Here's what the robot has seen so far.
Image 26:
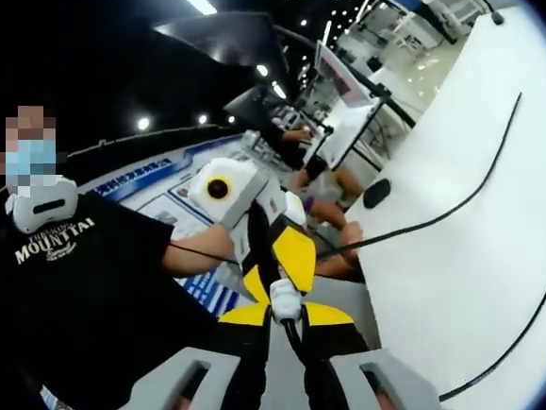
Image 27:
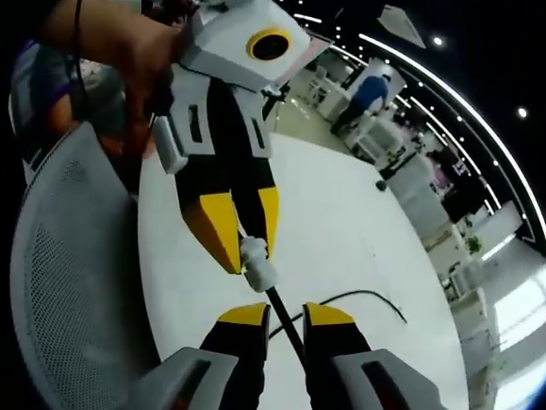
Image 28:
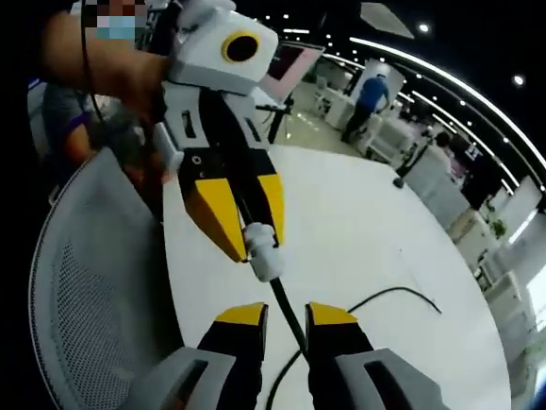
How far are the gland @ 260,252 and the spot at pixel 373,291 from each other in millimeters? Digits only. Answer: 390
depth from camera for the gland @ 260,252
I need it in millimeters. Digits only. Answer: 109
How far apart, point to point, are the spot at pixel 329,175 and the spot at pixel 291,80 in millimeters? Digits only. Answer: 352
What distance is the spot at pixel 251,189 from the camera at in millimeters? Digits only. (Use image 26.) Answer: 205
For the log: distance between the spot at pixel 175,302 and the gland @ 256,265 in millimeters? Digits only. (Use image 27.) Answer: 216
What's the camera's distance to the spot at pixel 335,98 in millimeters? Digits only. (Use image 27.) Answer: 3519
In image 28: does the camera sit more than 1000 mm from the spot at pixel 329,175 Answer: No
